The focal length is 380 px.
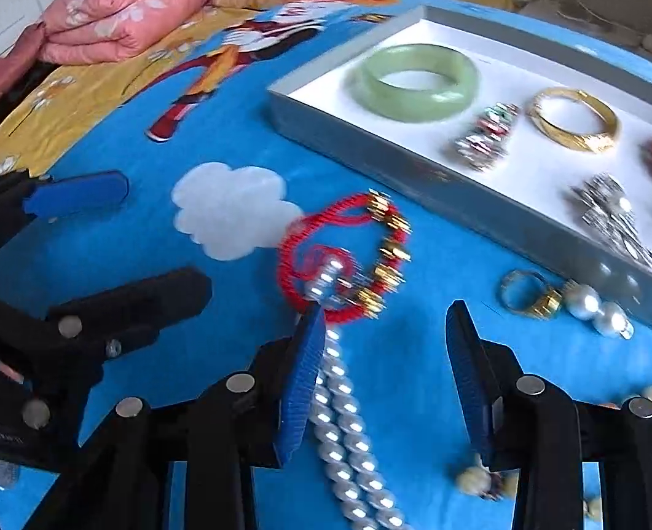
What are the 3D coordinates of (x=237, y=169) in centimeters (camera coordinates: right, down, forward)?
(-5.2, -5.4, 21.0)

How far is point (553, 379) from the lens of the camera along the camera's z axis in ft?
0.394

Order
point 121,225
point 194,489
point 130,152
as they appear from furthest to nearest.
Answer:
point 130,152
point 121,225
point 194,489

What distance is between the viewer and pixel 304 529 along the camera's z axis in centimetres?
10.9

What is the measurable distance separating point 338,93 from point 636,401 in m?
0.234

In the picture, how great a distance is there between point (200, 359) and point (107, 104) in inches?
30.45

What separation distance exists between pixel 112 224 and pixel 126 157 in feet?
0.212

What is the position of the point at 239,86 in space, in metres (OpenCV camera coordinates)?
(-0.071, -0.135, 0.265)

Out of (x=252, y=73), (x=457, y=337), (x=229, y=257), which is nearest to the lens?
(x=457, y=337)

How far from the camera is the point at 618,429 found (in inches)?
2.34

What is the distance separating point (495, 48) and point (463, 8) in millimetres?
131

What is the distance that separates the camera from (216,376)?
14.5 cm

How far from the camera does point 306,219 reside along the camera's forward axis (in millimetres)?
168

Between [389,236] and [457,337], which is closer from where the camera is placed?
[457,337]

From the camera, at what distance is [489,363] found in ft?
0.278

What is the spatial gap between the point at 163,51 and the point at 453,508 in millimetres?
977

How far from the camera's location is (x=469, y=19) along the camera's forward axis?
9.20 inches

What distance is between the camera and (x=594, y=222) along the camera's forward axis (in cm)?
14.2

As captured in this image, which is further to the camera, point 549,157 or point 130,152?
point 130,152

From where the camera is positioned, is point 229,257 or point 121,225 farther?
point 121,225

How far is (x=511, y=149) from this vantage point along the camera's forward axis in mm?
184

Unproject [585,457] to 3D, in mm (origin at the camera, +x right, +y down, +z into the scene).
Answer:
(52, 44, 59)
